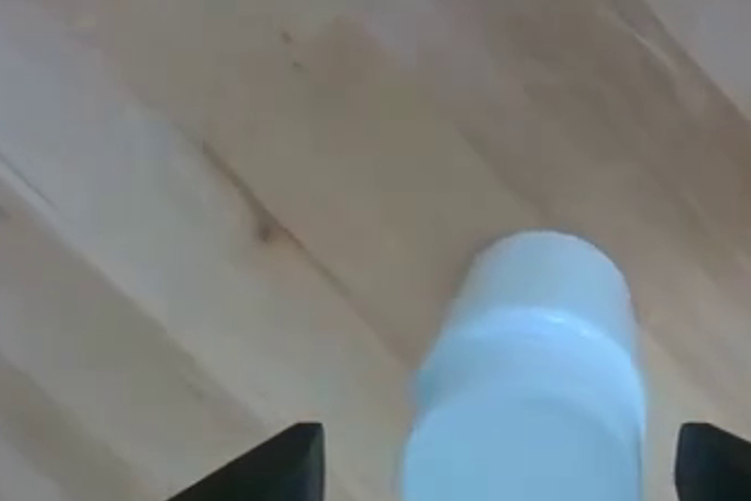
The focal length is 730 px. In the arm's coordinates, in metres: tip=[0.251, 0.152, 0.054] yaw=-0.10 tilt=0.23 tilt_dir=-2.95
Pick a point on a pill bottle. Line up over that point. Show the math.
Pill bottle: at (524, 415)
Going straight down, the gripper lands at: (517, 461)
Error right in the image ~ 0.001 m
Error up in the image ~ 0.012 m
Image right, in the arm's axes = (cos(yaw), sin(yaw)) = (cos(-0.10), sin(-0.10)) = (0.995, -0.100)
Image up, in the arm's axes = (-sin(yaw), cos(yaw)) = (0.100, 0.995)
Move = error right * image right + error up * image up = 0.001 * (0.995, -0.100) + 0.012 * (0.100, 0.995) = (0.002, 0.012) m
New position = tip + move = (0.251, 0.152) + (0.002, 0.012) = (0.253, 0.164) m
Distance to move = sqrt(0.002**2 + 0.012**2) = 0.012 m
Lined up before moving (within 0.02 m)? 0.012 < 0.02, so yes
